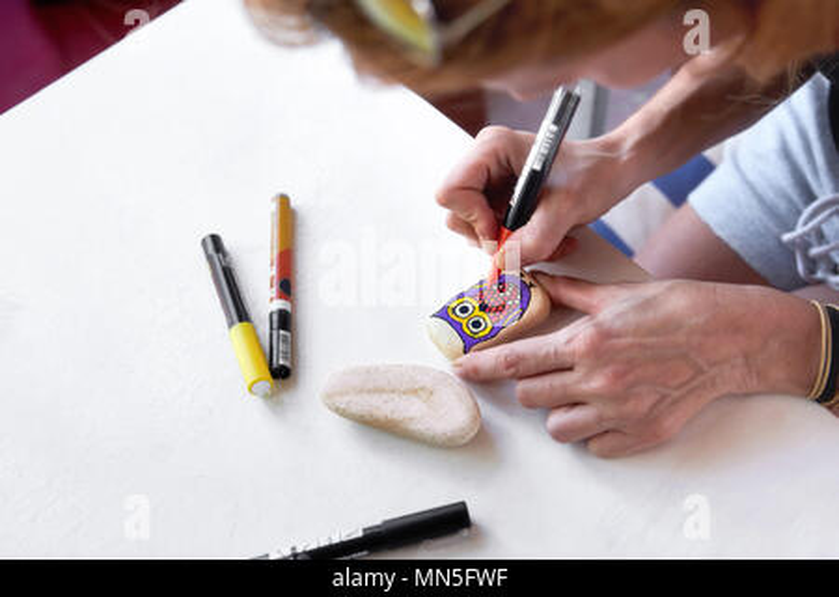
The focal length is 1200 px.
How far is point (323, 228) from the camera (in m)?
0.900
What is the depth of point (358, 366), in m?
0.823
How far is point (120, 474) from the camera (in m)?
0.789
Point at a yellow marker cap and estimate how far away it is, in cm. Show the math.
Pixel: (252, 359)
Endpoints: (237, 323), (265, 396)
Size in the image = sqrt((265 - 237)**2 + (396 - 323)**2) = 78 px
True size ~ 5.3 cm
Depth = focal length * true size / size in the image = 1200 * 5.3 / 78 = 81.5 cm
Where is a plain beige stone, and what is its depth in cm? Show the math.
Pixel: (405, 402)
Endpoints: (327, 385), (480, 418)
Size in the image = sqrt((480 - 327)**2 + (418 - 385)**2) = 157 px
True size ~ 10.4 cm
Depth = focal length * true size / size in the image = 1200 * 10.4 / 157 = 79.5 cm
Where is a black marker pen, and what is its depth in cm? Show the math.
Pixel: (385, 534)
Endpoints: (256, 558), (468, 515)
Size in the image = sqrt((468 - 256)**2 + (558 - 515)**2) = 216 px
True size ~ 13.6 cm
Depth = focal length * true size / size in the image = 1200 * 13.6 / 216 = 75.6 cm
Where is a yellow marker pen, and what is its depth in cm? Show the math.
Pixel: (237, 319)
Endpoints: (209, 236), (263, 396)
Size in the image = sqrt((263 - 209)**2 + (396 - 236)**2) = 169 px
True size ~ 11.8 cm
Depth = focal length * true size / size in the image = 1200 * 11.8 / 169 = 83.8 cm
